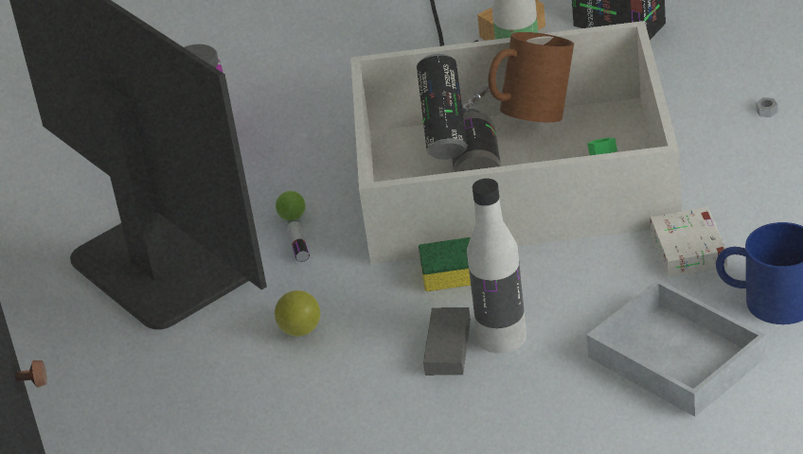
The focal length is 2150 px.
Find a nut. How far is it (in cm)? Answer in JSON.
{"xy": [766, 107], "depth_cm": 289.8}
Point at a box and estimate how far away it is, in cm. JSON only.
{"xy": [447, 341], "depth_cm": 258.3}
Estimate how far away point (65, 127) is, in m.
2.825
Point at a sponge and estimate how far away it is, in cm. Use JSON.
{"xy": [445, 264], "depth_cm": 268.0}
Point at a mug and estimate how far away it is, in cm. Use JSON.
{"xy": [533, 78], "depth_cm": 283.5}
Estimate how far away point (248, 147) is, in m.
2.985
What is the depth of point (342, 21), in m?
3.213
